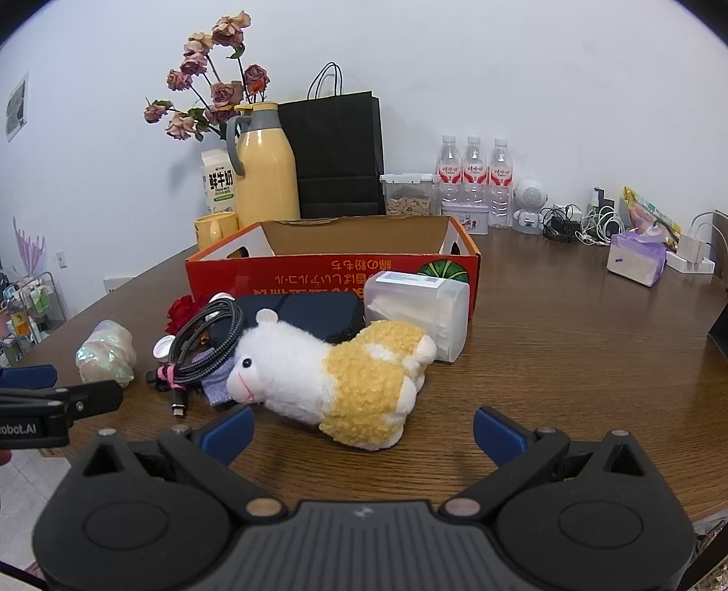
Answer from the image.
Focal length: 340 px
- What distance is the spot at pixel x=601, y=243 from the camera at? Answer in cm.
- Close to 66.0 centimetres.
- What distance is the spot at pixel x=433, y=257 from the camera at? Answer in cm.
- Close to 32.1 centimetres.
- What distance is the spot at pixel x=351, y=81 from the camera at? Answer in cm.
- Close to 69.9 centimetres.
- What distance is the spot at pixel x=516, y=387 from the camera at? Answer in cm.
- Close to 25.1 centimetres.
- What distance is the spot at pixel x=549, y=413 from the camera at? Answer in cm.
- Close to 22.0 centimetres.
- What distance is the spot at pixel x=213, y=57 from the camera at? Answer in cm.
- Close to 69.3 centimetres.
